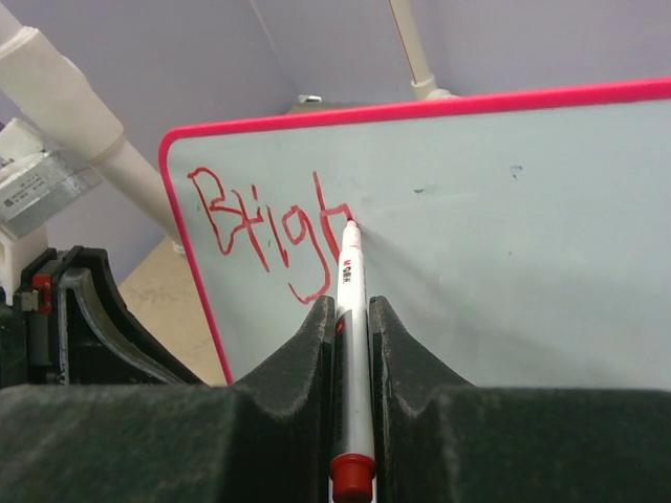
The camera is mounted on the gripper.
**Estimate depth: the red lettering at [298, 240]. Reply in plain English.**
The depth is 227 millimetres.

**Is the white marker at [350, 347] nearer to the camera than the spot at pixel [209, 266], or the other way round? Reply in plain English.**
That would be the white marker at [350, 347].

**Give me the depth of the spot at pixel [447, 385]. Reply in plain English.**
The camera is 84 millimetres from the spot at pixel [447, 385].

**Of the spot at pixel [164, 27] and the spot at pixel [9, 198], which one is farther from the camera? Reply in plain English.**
The spot at pixel [164, 27] is more distant.

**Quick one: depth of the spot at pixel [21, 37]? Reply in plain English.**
Estimated at 222 millimetres.

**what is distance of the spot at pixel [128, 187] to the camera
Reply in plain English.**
Maybe 278 millimetres.

